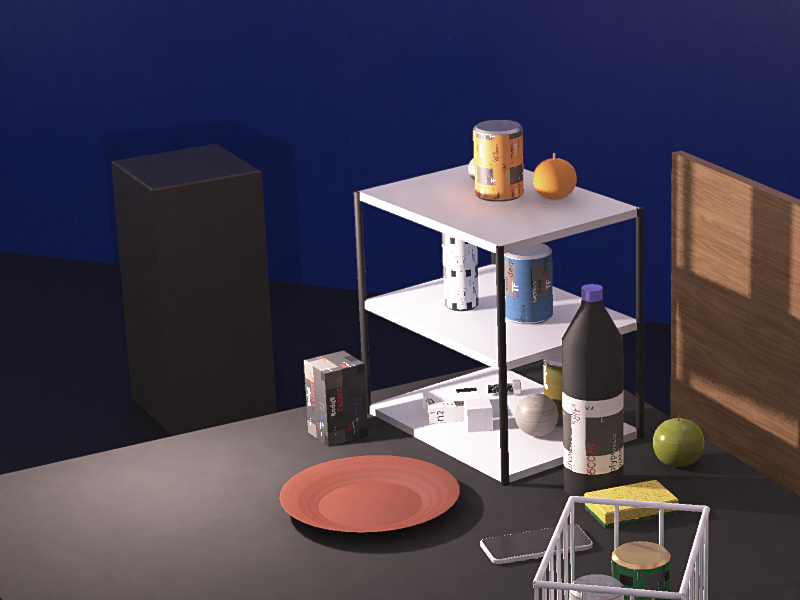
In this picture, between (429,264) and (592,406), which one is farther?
(429,264)

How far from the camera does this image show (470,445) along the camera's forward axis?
330.9 centimetres

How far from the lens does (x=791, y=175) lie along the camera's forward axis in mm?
5459

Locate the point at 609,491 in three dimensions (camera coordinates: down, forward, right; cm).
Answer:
(27.5, 310.8, 30.1)

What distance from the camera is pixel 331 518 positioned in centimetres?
310.7

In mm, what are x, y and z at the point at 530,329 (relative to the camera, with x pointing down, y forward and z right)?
(44, 3263, 197)

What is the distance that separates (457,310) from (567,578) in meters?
0.668

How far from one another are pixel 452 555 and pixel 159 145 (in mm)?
3363

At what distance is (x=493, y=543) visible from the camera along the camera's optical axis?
3.003 metres

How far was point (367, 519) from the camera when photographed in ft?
10.168

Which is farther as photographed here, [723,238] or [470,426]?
[723,238]

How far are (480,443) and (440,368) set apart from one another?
7.145ft

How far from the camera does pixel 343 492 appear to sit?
3.188 meters

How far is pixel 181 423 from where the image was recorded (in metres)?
5.145

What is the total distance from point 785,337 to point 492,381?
480 mm

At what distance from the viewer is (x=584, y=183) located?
18.667 ft

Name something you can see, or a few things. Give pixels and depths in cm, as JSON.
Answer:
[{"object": "box", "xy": [447, 404], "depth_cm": 339.4}]

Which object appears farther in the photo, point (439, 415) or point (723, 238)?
point (723, 238)
